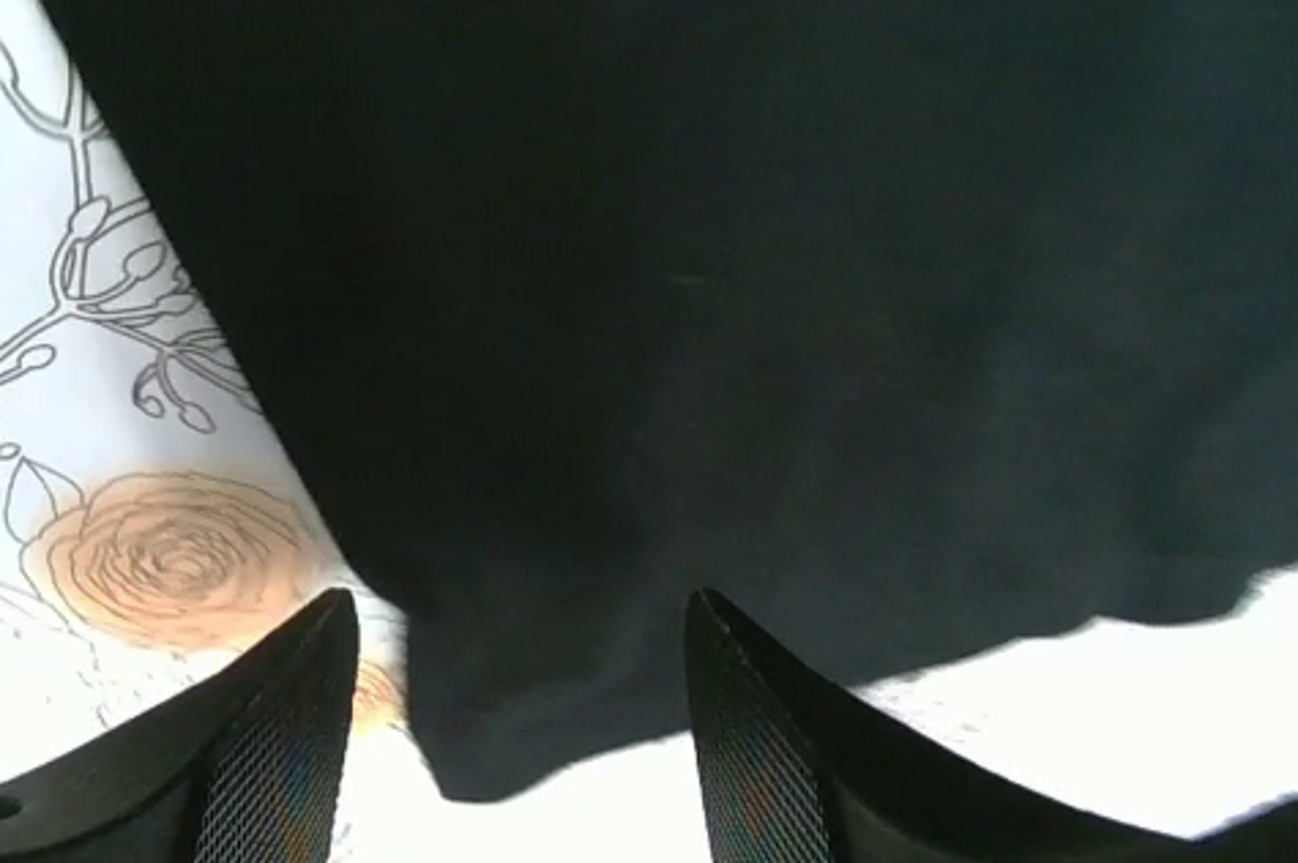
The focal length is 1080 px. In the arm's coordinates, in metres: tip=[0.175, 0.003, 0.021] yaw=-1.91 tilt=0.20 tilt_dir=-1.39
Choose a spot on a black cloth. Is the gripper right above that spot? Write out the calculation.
Black cloth: pixel (845, 217)
Where the gripper would land: (504, 538)
Gap right in the image ≈ 0.041 m
Gap up in the image ≈ 0.051 m
Image right, in the arm's axes = (cos(yaw), sin(yaw)) = (cos(-1.91), sin(-1.91)) = (-0.333, -0.943)
Image up, in the arm's axes = (-sin(yaw), cos(yaw)) = (0.943, -0.333)
Move = gap right × image right + gap up × image up = 0.041 × (-0.333, -0.943) + 0.051 × (0.943, -0.333) = (0.034, -0.056) m
Goal = tip + move = (0.175, 0.003) + (0.034, -0.056) = (0.209, -0.053) m
Length of the move = √(0.034² + (-0.056)²) = 0.066 m
Lined up (within 0.02 m)? 0.066 ≥ 0.02, so no
